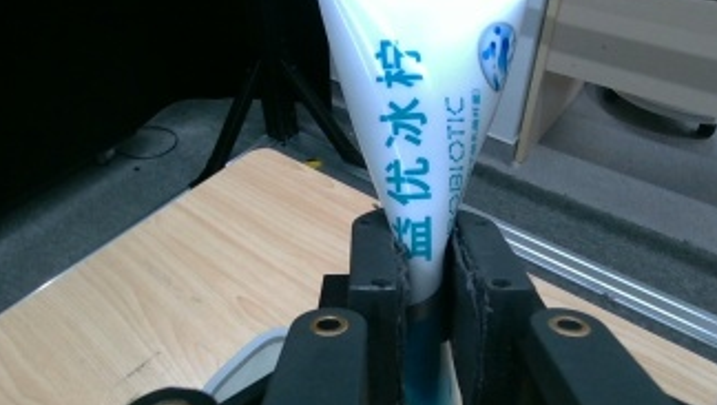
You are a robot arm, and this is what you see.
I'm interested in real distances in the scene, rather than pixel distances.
Please compute the straight-line distance between pixel (56, 326) and pixel (406, 58).
Answer: Somewhere around 18.3 in.
How far off is pixel (80, 282) from pixel (284, 206)?
Answer: Somewhere around 8.2 in.
Is pixel (56, 326) further back in the scene than pixel (49, 277)? Write 1 for yes and 0 for no.
Answer: 0
Which is the closer of the two, pixel (414, 383) or pixel (80, 282)?
Answer: pixel (414, 383)
Estimate the camera's range to pixel (284, 206).
Answer: Looks like 20.9 in.
